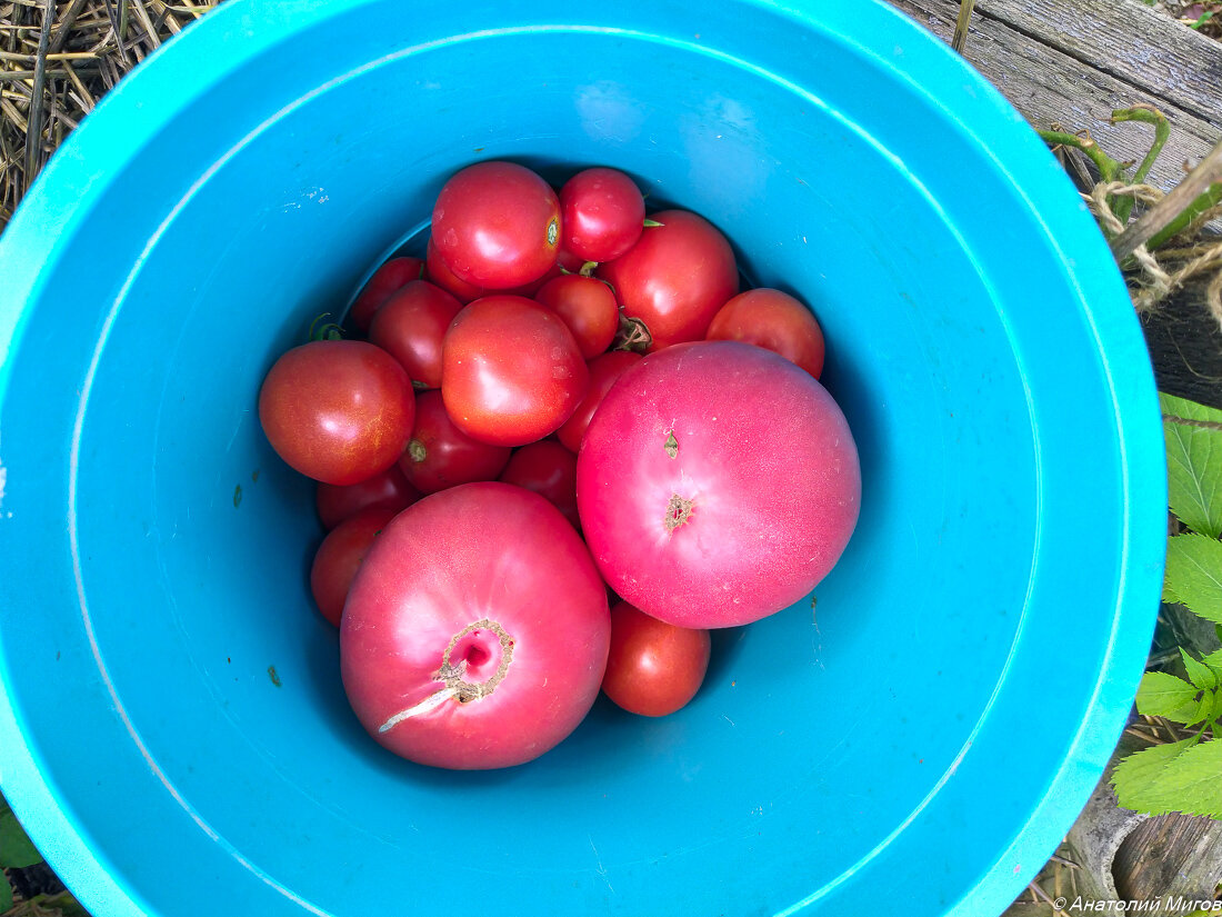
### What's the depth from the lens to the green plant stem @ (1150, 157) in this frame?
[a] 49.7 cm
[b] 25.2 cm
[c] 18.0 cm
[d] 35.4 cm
[d]

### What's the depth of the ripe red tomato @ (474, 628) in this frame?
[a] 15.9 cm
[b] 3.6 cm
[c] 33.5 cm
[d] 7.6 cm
[c]

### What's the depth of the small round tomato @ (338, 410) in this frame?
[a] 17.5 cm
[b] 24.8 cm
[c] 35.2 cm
[c]

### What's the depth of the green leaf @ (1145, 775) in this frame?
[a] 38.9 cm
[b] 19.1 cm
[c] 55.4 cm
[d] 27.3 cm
[a]

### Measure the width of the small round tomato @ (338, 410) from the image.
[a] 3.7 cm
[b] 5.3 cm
[b]

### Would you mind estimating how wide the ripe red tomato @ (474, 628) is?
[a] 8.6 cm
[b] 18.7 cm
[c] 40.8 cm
[a]

